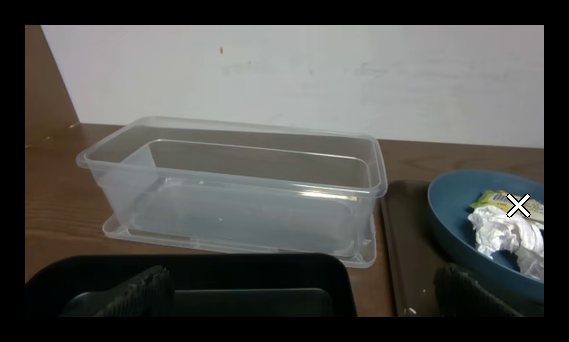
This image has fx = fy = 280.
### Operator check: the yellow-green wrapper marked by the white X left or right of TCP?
right

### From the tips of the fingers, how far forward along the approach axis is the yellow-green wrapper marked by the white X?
roughly 0.216m

